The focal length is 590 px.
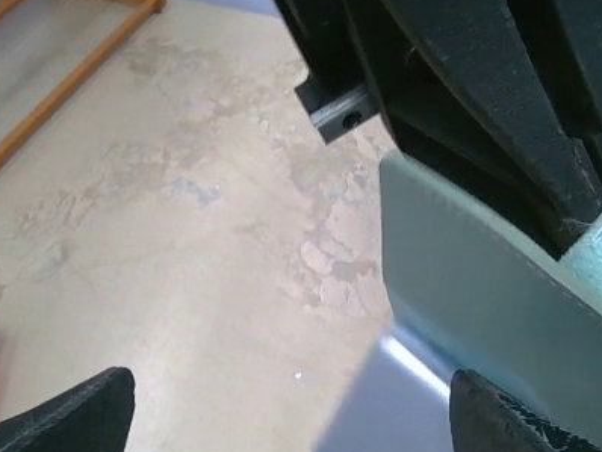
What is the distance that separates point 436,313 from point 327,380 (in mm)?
384

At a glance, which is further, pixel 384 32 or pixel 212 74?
pixel 212 74

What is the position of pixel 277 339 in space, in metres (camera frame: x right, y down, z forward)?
(-0.021, 0.103, 0.530)

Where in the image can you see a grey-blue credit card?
(394, 439)

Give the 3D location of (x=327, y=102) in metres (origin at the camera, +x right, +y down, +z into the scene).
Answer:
(0.007, -0.033, 0.161)

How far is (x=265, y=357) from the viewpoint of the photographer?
0.52 meters

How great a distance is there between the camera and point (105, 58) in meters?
0.78

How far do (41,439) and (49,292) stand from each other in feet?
1.62

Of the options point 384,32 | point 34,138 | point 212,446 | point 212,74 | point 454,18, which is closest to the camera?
point 454,18

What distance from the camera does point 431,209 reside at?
0.409 ft

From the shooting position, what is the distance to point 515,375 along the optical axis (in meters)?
0.13

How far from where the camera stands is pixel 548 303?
4.41 inches

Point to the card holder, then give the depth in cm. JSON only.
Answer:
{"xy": [560, 356], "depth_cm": 11.7}

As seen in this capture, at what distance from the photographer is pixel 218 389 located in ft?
1.63

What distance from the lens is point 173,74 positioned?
76.9 centimetres

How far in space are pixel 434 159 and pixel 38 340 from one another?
1.551 ft

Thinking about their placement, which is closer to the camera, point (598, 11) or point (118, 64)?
point (598, 11)

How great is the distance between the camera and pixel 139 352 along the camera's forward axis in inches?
20.31

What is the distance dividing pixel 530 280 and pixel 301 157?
58.0 centimetres
